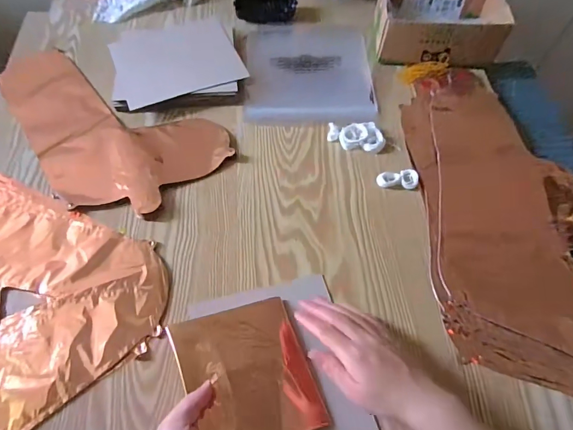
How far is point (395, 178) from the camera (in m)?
0.501
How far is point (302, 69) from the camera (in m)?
0.623
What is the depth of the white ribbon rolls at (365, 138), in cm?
54.0
